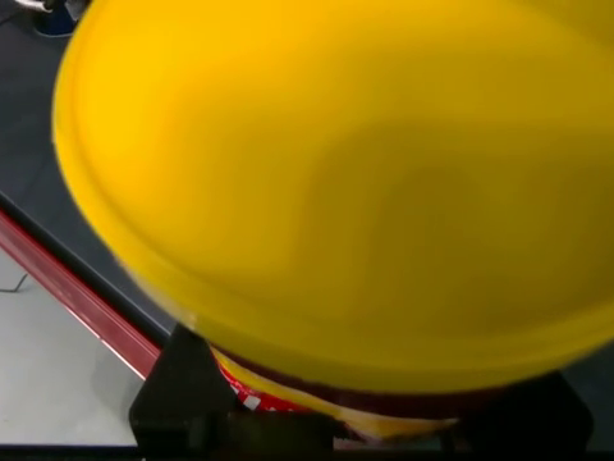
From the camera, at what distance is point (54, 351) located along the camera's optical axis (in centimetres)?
115.3

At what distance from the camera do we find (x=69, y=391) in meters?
1.110

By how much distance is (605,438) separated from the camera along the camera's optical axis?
227 millimetres

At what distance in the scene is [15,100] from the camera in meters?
0.371

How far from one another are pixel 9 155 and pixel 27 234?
7.8cm

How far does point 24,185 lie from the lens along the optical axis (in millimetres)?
320

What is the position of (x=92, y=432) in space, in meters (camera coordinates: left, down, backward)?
(0.547, 0.516, -1.067)

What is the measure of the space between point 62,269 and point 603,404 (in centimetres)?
34.4

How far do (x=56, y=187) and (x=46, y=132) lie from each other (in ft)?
0.212

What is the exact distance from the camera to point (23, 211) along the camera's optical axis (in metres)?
0.307

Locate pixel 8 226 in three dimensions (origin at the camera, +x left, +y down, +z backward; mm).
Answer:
(222, -3, -309)

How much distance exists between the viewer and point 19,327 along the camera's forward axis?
3.903 ft

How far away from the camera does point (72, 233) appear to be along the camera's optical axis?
29.7 cm

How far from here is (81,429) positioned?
1.073 m

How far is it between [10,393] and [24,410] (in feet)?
0.214

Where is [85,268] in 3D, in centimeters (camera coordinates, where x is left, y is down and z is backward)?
(15.2, 2.6, -28.7)
